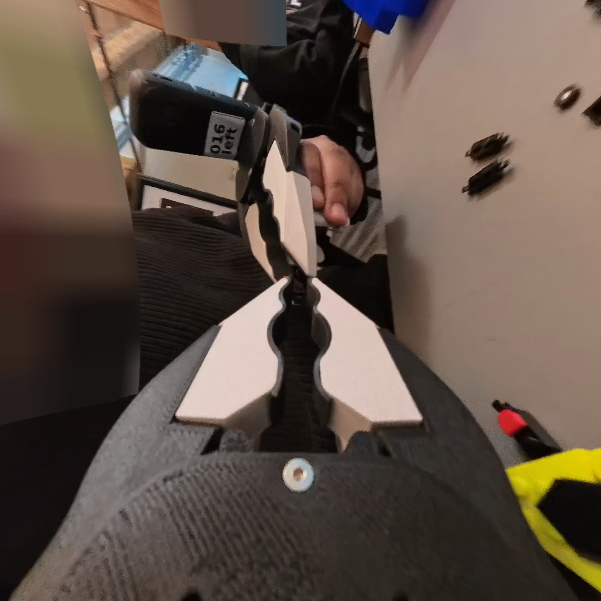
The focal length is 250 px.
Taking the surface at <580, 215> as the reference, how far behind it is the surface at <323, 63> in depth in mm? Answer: 685 mm
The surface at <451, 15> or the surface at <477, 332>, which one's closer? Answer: the surface at <477, 332>
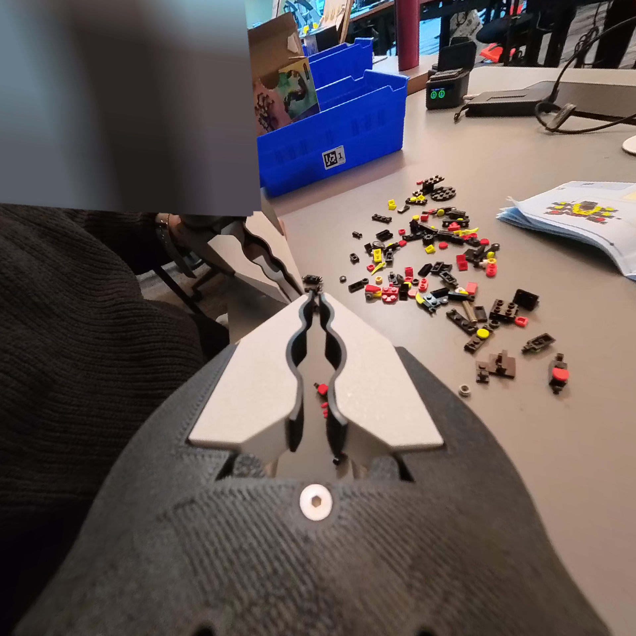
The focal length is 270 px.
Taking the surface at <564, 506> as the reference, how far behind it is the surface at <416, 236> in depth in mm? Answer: 178 mm
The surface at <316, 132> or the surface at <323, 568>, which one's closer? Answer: the surface at <323, 568>
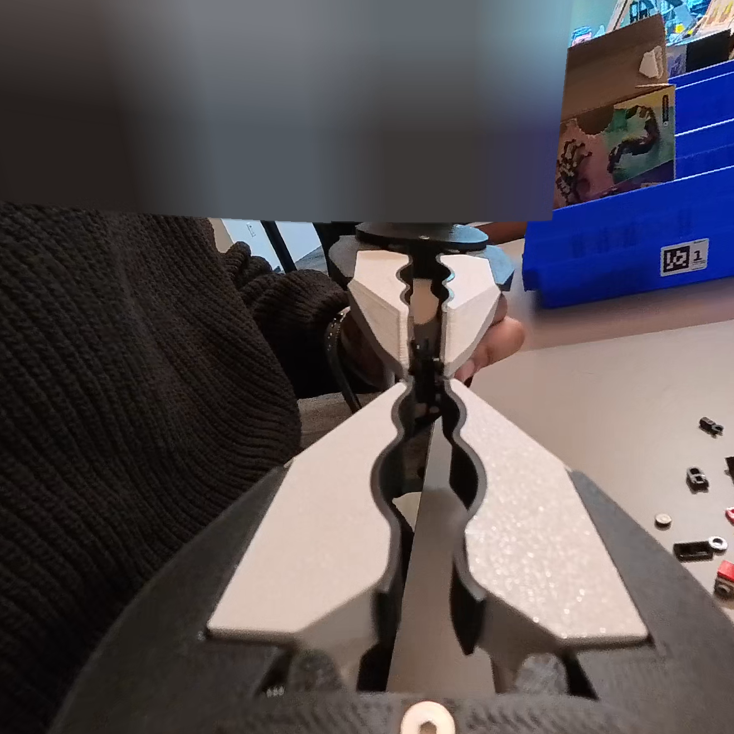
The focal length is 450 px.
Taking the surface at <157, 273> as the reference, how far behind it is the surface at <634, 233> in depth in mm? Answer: 149 mm
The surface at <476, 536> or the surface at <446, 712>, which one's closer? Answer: the surface at <446, 712>
